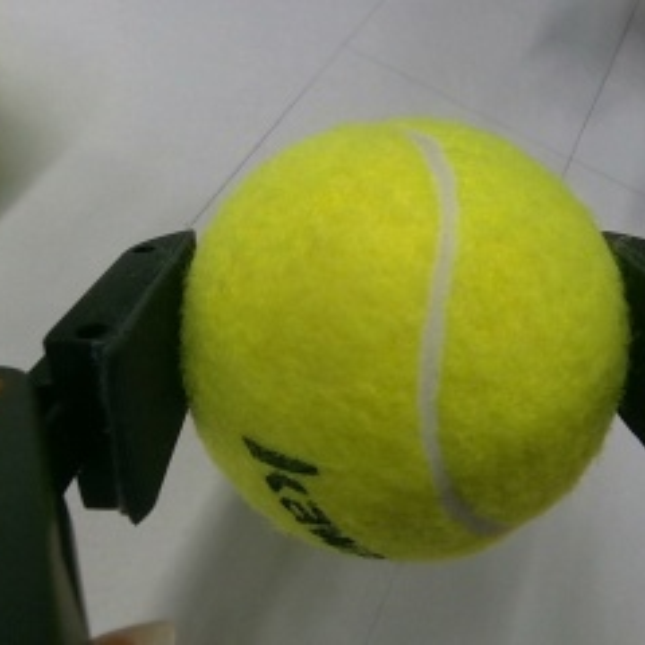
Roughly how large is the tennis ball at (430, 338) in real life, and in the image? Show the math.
Real size ≈ 5.5 cm
Opposite edges: (184, 338), (627, 338)
Size in the image = 627 − 184 = 443 px
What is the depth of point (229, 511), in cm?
13.4
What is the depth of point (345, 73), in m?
0.21
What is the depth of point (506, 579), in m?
0.14
